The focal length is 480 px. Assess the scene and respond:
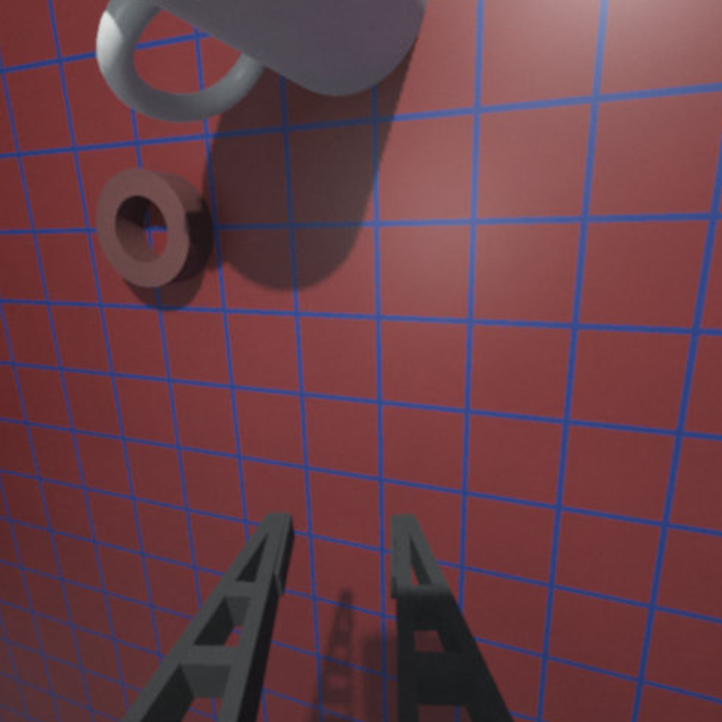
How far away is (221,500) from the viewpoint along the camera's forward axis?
0.951 ft

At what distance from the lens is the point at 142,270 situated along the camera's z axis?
23.8 cm

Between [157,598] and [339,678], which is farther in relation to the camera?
[157,598]

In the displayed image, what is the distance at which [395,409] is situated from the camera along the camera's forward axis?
9.20 inches

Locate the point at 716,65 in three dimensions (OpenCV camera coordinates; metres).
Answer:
(0.120, -0.100, 0.157)

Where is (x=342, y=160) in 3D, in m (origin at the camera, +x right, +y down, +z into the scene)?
(-0.008, -0.089, 0.209)

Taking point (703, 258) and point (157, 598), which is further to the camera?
point (157, 598)

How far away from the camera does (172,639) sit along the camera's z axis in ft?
1.12

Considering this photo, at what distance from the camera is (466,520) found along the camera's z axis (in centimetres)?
23.7

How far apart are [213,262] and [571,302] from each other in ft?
0.56

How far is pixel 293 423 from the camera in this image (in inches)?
10.10

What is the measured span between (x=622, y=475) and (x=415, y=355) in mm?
103

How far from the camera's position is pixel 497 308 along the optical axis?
20.4 cm

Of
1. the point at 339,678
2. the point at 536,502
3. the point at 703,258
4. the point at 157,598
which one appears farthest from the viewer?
the point at 157,598

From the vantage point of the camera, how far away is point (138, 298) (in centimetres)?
26.9

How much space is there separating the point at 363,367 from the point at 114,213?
0.473 ft

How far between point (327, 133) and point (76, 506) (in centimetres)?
30.3
